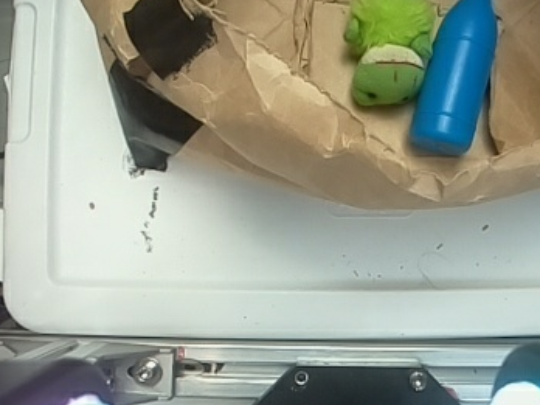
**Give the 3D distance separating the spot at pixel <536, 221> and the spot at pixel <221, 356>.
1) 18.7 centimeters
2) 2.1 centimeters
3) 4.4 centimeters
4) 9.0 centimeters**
1

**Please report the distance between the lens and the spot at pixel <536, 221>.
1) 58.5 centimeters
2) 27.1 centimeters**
2

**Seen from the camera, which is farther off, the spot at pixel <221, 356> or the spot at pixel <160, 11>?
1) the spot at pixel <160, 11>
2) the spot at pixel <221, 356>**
2

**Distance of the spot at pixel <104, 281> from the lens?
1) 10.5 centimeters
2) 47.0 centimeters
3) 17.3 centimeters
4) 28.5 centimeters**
4

